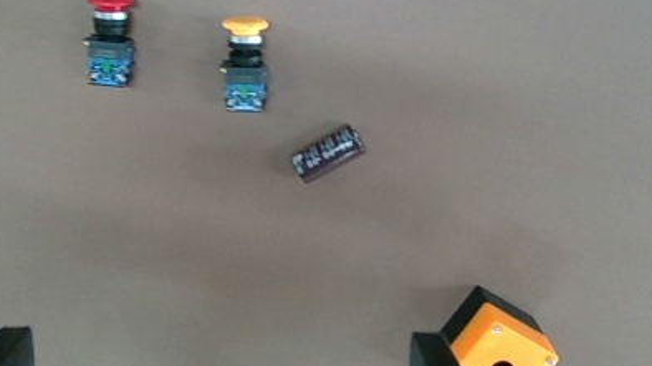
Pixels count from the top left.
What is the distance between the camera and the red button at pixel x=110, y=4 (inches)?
21.2
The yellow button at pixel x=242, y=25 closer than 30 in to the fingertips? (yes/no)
Yes
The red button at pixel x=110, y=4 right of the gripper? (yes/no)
No
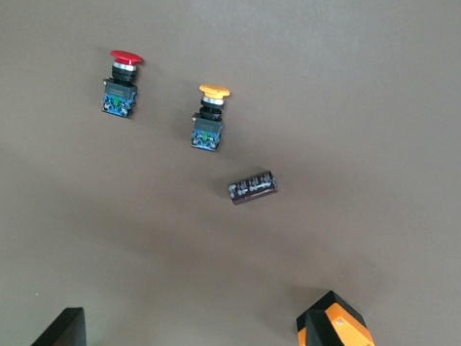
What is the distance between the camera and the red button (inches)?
17.9
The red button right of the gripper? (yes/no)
No
